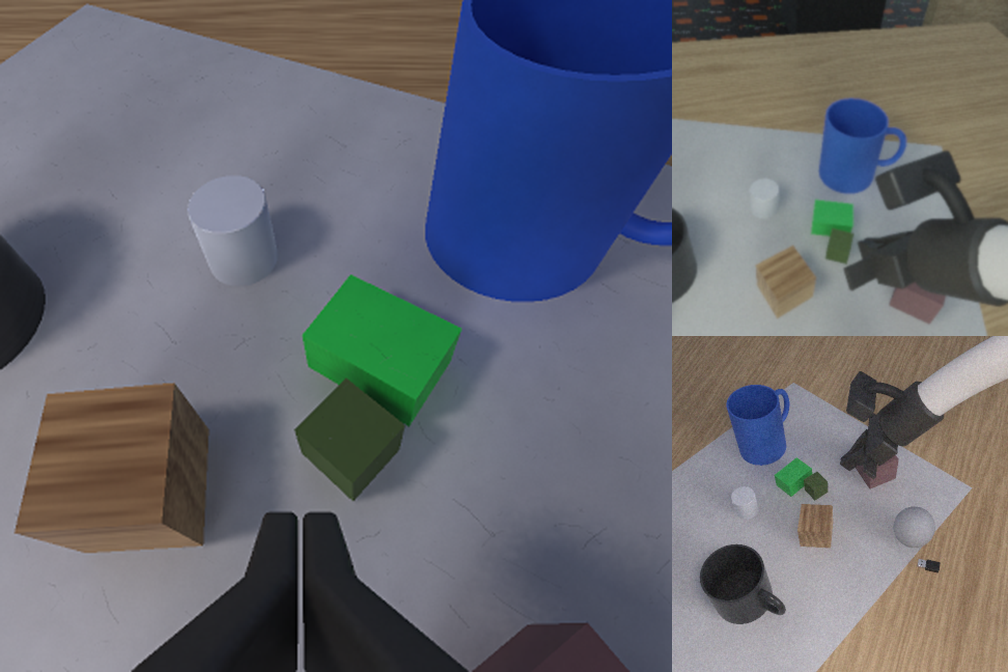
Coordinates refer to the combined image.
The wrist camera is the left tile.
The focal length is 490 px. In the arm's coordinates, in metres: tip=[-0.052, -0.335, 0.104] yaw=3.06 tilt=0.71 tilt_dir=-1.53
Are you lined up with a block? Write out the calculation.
Block: pixel (118, 471)
Going straight down, the gripper lands at: (324, 588)
Error right in the picture ≈ -0.065 m
Error up in the picture ≈ 0.031 m
Picture right, in the arm's axes = (cos(yaw), sin(yaw)) = (cos(3.06), sin(3.06)) = (-0.997, 0.082)
Picture up, in the arm's axes = (-sin(yaw), cos(yaw)) = (-0.082, -0.997)
Move = error right × picture right + error up × picture up = -0.065 × (-0.997, 0.082) + 0.031 × (-0.082, -0.997) = (0.062, -0.036) m
Target = tip + move = (-0.052, -0.335) + (0.062, -0.036) = (0.010, -0.371) m
Distance to move = √(0.062² + (-0.036)²) = 0.072 m
Lined up (within 0.02 m)? 0.072 ≥ 0.02, so no
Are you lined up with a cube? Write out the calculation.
Cube: pixel (348, 438)
Going straight down, the gripper lands at: (324, 588)
Error right in the picture ≈ 0.011 m
Error up in the picture ≈ 0.047 m
Picture right, in the arm's axes = (cos(yaw), sin(yaw)) = (cos(3.06), sin(3.06)) = (-0.997, 0.082)
Picture up, in the arm's axes = (-sin(yaw), cos(yaw)) = (-0.082, -0.997)
Move = error right × picture right + error up × picture up = 0.011 × (-0.997, 0.082) + 0.047 × (-0.082, -0.997) = (-0.015, -0.046) m
Target = tip + move = (-0.052, -0.335) + (-0.015, -0.046) = (-0.067, -0.381) m
Distance to move = √((-0.015)² + (-0.046)²) = 0.048 m
Lined up (within 0.02 m)? 0.048 ≥ 0.02, so no
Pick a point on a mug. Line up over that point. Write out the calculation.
Mug: pixel (569, 135)
Going straight down, the gripper lands at: (324, 588)
Error right in the picture ≈ 0.085 m
Error up in the picture ≈ 0.122 m
Picture right, in the arm's axes = (cos(yaw), sin(yaw)) = (cos(3.06), sin(3.06)) = (-0.997, 0.082)
Picture up, in the arm's axes = (-sin(yaw), cos(yaw)) = (-0.082, -0.997)
Move = error right × picture right + error up × picture up = 0.085 × (-0.997, 0.082) + 0.122 × (-0.082, -0.997) = (-0.095, -0.115) m
Target = tip + move = (-0.052, -0.335) + (-0.095, -0.115) = (-0.147, -0.450) m
Distance to move = √((-0.095)² + (-0.115)²) = 0.149 m
Lined up to begin with (within 0.02 m)? 0.149 ≥ 0.02, so no
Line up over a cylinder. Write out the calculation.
Cylinder: pixel (233, 229)
Going straight down, the gripper lands at: (324, 588)
Error right in the picture ≈ -0.036 m
Error up in the picture ≈ 0.141 m
Picture right, in the arm's axes = (cos(yaw), sin(yaw)) = (cos(3.06), sin(3.06)) = (-0.997, 0.082)
Picture up, in the arm's axes = (-sin(yaw), cos(yaw)) = (-0.082, -0.997)
Move = error right × picture right + error up × picture up = -0.036 × (-0.997, 0.082) + 0.141 × (-0.082, -0.997) = (0.024, -0.144) m
Target = tip + move = (-0.052, -0.335) + (0.024, -0.144) = (-0.028, -0.479) m
Distance to move = √(0.024² + (-0.144)²) = 0.146 m
Lined up to begin with (within 0.02 m)? 0.146 ≥ 0.02, so no
